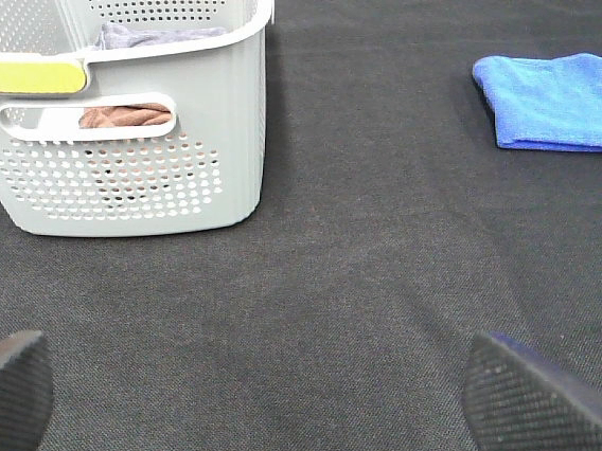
How big is the gap between the gripper tips and the white basket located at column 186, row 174?
Answer:
Distance is 27.5 centimetres.
